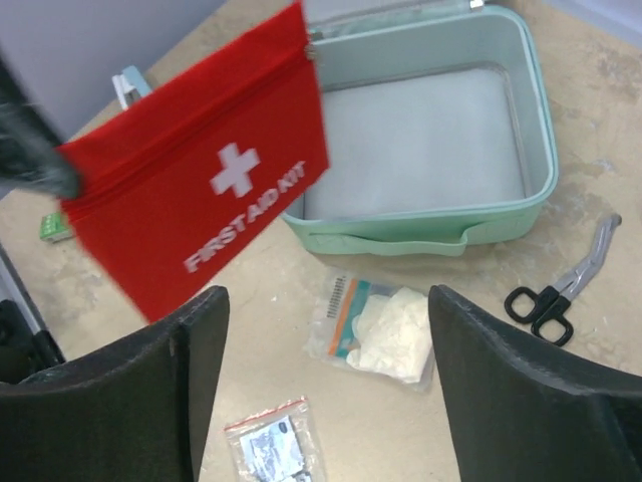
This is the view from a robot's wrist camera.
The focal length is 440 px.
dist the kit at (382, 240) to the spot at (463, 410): 30.1 cm.
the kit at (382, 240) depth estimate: 40.8 cm.
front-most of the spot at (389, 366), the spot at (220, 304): The spot at (220, 304).
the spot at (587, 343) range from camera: 37.7 cm.
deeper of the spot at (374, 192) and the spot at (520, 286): The spot at (374, 192).
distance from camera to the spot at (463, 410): 11.1 cm.
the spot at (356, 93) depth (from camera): 52.7 cm.
